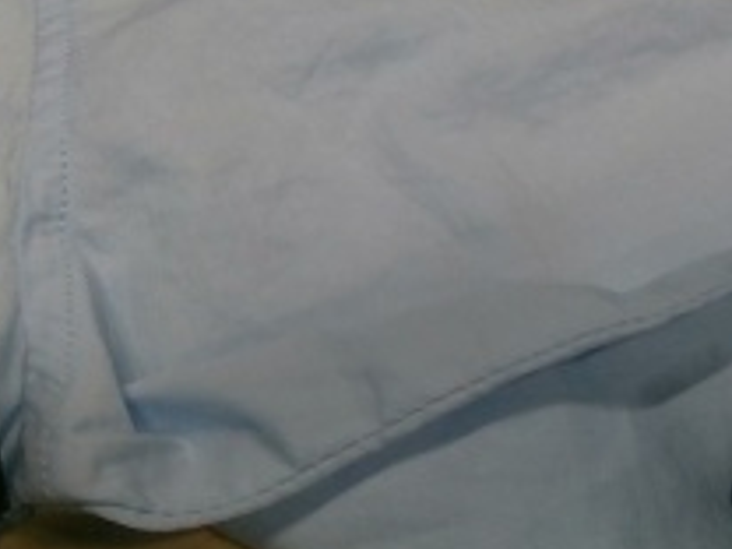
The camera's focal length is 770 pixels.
Operator: If I'm looking through this camera, how far away is point (x=413, y=543)?
Robot: Approximately 8.4 cm.
Operator: Find the depth of point (x=297, y=314).
Robot: 9.5 cm from the camera.
Operator: Roughly how far is point (x=290, y=96) from point (x=413, y=543) in the actual scene?
Robot: It comes to 6.8 cm.
Operator: What's the distance to point (x=512, y=86) from the camera position?
Robot: Maybe 12.3 cm.
Operator: Point (x=712, y=455) or point (x=290, y=96): which one is farther away from the camera?
Robot: Point (x=290, y=96) lies farther out.
Operator: What distance is point (x=487, y=540) from the camera at?
Robot: Depth: 8.5 cm.
Operator: Find the depth of point (x=452, y=65).
Robot: That's 12.2 cm.
